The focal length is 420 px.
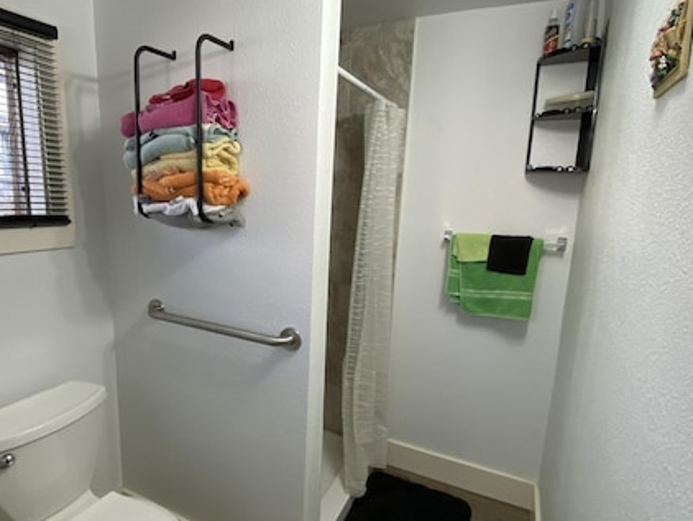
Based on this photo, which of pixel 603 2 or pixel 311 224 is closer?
pixel 311 224

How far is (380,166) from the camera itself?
6.03ft

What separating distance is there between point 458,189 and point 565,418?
3.43 ft

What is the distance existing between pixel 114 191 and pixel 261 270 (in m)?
0.74

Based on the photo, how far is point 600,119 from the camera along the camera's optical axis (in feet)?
5.52

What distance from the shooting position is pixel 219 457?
1.53 meters

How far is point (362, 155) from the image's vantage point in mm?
2160

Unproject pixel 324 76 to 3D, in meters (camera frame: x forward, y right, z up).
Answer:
(1.22, -0.08, 0.53)

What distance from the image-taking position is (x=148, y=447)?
5.53ft

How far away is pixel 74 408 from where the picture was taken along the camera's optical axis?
1.25 meters

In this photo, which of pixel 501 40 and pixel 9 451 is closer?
pixel 9 451

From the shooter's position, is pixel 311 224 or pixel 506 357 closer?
pixel 311 224

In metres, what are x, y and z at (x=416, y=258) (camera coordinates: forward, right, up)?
(2.19, 0.33, 0.01)

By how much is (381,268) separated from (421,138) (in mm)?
686

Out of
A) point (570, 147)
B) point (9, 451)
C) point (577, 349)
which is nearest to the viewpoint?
point (9, 451)

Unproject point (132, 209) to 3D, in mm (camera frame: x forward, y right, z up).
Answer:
(1525, -845, 198)

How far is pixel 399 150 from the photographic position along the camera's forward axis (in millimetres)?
2067

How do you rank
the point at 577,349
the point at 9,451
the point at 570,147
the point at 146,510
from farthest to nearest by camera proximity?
1. the point at 570,147
2. the point at 577,349
3. the point at 146,510
4. the point at 9,451

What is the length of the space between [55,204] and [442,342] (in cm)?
183

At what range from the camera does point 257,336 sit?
1.35m

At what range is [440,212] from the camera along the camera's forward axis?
2117mm

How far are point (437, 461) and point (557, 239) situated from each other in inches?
49.1

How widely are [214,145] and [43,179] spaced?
2.36 feet
